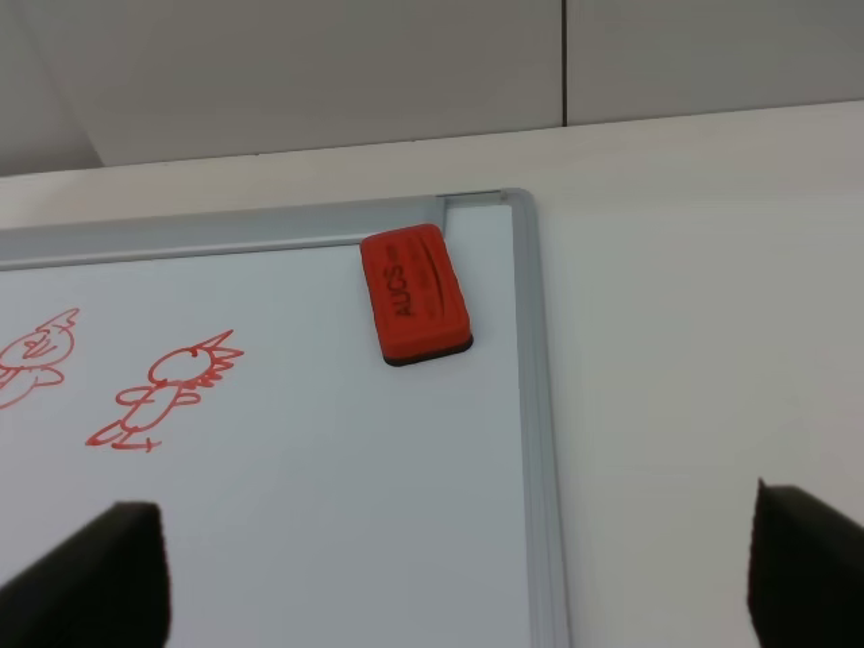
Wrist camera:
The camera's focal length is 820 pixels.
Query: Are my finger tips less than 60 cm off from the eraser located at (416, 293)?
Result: Yes.
